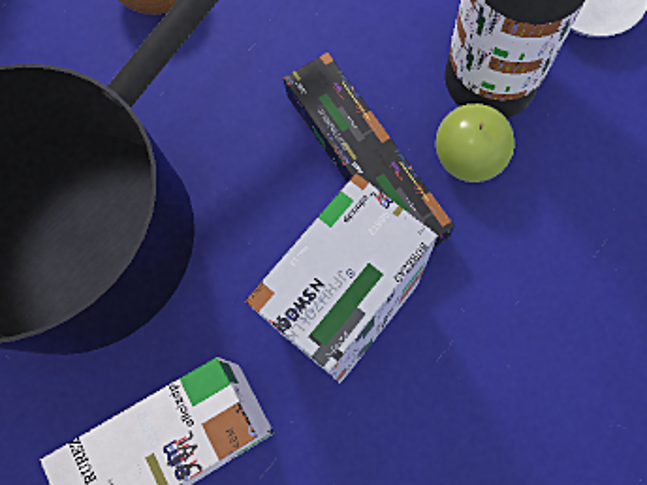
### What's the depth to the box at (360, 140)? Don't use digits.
Fifty-four centimetres

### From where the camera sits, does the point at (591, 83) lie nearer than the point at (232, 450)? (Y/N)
N

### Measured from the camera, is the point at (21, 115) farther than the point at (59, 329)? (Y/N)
Y

